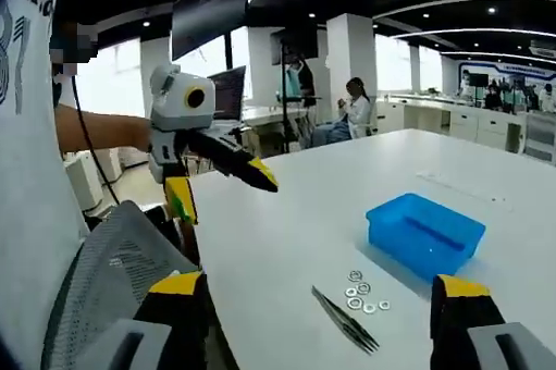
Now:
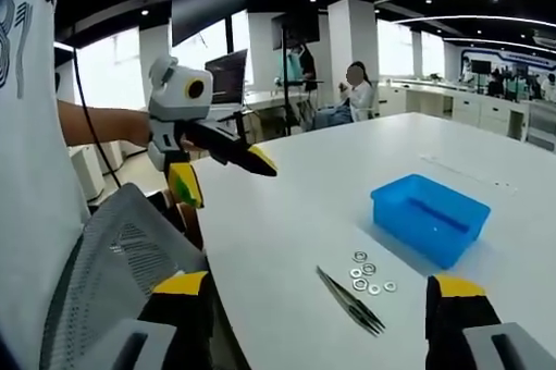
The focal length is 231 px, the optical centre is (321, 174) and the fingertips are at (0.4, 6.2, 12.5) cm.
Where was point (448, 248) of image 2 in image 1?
[443, 267]
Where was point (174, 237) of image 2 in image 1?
[172, 253]
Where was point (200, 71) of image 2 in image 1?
[200, 79]
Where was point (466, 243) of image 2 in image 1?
[461, 261]
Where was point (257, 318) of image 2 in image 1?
[254, 337]
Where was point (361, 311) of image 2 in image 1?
[355, 330]
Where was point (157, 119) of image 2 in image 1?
[157, 129]
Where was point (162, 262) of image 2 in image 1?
[159, 273]
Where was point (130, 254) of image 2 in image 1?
[128, 265]
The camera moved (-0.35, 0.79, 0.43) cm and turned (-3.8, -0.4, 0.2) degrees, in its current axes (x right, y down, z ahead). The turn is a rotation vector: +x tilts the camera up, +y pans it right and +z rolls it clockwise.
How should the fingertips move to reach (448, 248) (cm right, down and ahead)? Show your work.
Same point in image 1: (443, 267)
Lens distortion: too large to triangulate
Estimated depth ≈ 24.4 cm
Right of the camera ≈ 15.8 cm
Down from the camera ≈ 9.2 cm
Offset = (right, down, depth) − fingertips = (15.8, 9.2, 24.4) − (0.4, 6.2, 12.5) = (15.4, 3.0, 11.9) cm
Between the fingers? no
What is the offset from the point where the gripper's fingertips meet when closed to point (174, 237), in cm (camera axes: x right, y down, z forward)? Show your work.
Same point in image 1: (172, 253)
Lens distortion: too large to triangulate
Estimated depth ≈ 26.8 cm
Right of the camera ≈ -20.6 cm
Down from the camera ≈ 8.9 cm
Offset = (right, down, depth) − fingertips = (-20.6, 8.9, 26.8) − (0.4, 6.2, 12.5) = (-21.0, 2.7, 14.3) cm
Between the fingers? no
